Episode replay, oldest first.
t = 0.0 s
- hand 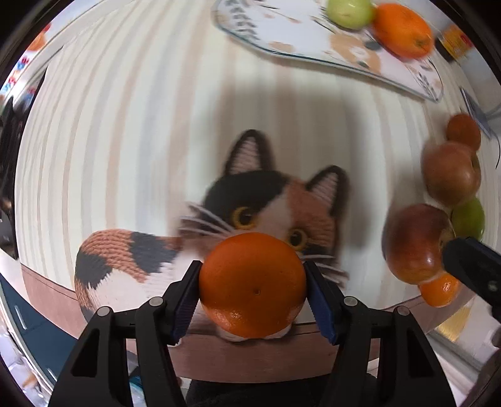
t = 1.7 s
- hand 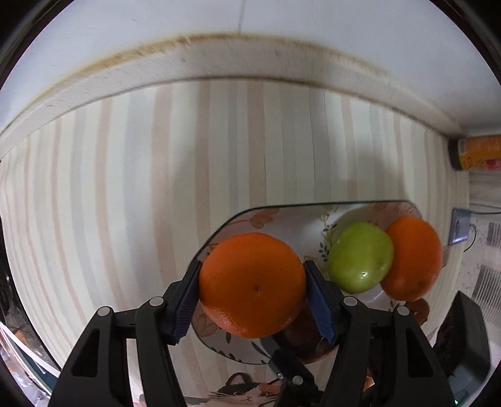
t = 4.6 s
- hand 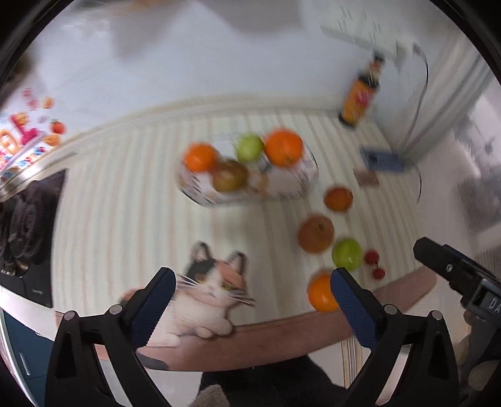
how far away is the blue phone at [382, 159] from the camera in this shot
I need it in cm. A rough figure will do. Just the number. 43
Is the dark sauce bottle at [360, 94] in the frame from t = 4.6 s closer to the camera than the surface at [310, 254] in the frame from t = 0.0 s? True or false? False.
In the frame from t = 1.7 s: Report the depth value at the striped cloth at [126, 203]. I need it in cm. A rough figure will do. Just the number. 14
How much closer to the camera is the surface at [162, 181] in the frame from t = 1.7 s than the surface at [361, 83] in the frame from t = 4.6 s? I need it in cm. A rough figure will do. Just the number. 19
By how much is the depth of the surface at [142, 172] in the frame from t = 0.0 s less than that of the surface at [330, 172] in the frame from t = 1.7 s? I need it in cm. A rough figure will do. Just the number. 3
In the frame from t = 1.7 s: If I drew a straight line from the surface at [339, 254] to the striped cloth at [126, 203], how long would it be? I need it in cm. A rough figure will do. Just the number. 18
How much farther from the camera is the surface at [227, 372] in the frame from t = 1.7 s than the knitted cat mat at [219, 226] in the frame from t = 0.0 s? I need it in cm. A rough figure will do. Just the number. 4
